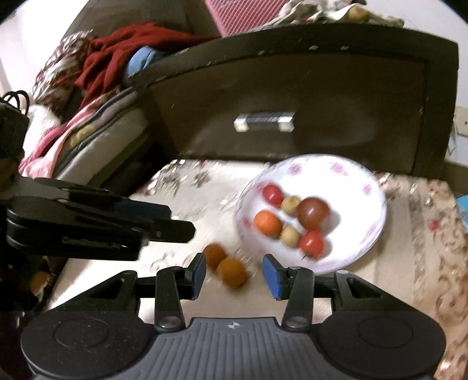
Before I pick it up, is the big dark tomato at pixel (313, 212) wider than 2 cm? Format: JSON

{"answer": true}

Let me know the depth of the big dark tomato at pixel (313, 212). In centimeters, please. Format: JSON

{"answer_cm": 21.9}

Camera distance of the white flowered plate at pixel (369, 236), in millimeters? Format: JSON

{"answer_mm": 190}

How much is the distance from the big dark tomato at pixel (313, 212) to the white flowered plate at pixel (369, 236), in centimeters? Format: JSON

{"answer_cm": 6.7}

